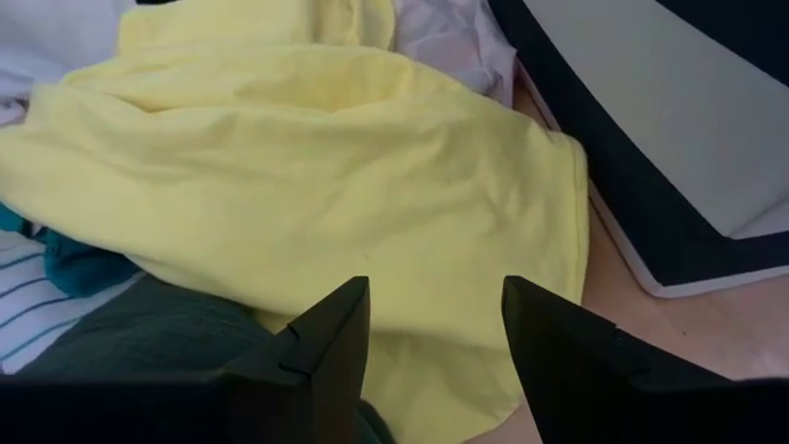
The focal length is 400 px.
> Suppose the yellow garment at x=261, y=156 gets flicked horizontally so it crosses the whole picture before leaving. Does it go left or right?
right
> Would the grey garment at x=165, y=328 be right of centre in a horizontally flipped copy of this image?
yes
